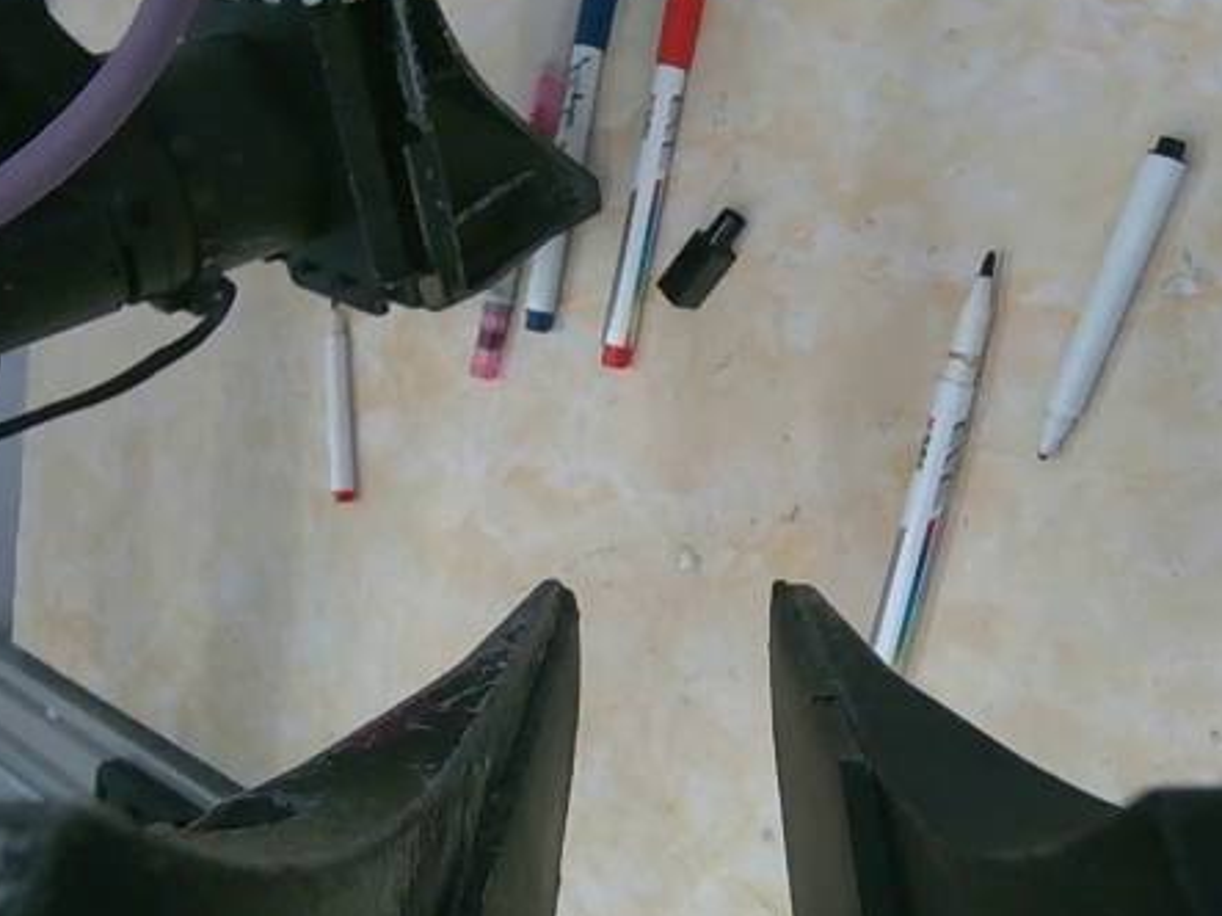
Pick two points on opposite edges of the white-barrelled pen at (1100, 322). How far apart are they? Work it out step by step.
True size ≈ 8.4 cm
Endpoints: (1044, 459), (1175, 140)
Size in the image = sqrt((1175 - 1044)^2 + (459 - 140)^2) = 345 px
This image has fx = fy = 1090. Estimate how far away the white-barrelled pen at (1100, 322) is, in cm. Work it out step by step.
Distance = focal length * true size / size in the image = 1090 * 8.4 / 345 = 26.5 cm
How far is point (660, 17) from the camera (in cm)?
36.2
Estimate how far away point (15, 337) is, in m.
0.239
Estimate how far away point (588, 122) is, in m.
0.378
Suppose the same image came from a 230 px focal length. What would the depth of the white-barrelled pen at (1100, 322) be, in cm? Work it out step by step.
Distance = focal length * true size / size in the image = 230 * 8.4 / 345 = 5.6 cm
